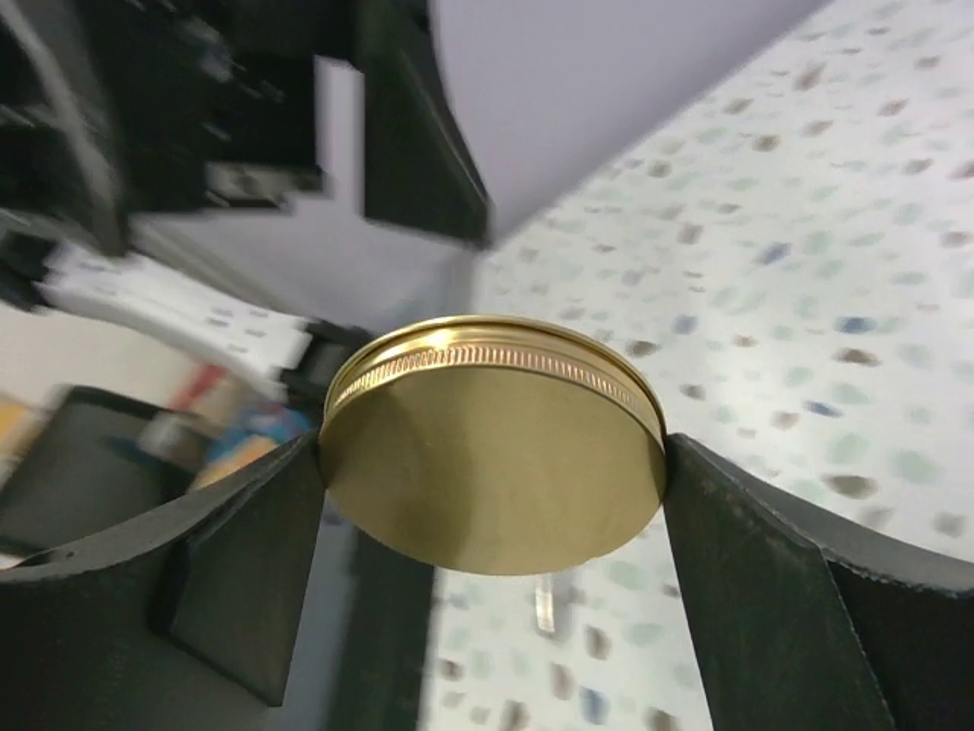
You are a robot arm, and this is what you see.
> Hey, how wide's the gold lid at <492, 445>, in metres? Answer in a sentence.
In reality, the gold lid at <492, 445> is 0.073 m wide.
